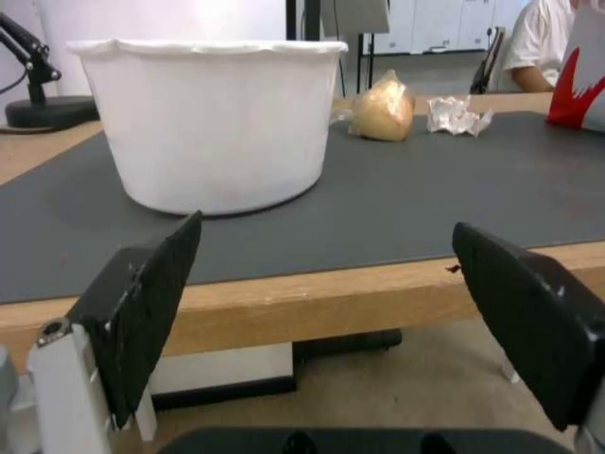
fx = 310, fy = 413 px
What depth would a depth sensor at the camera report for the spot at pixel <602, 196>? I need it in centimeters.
26.6

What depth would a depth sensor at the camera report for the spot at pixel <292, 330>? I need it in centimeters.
16.9

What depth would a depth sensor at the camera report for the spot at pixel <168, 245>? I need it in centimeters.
9.7

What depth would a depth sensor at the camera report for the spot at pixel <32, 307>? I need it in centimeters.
15.1

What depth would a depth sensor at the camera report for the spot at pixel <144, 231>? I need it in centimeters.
21.2

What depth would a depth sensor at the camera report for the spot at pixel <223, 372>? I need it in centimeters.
106.1

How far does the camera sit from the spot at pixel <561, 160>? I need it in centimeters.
35.0

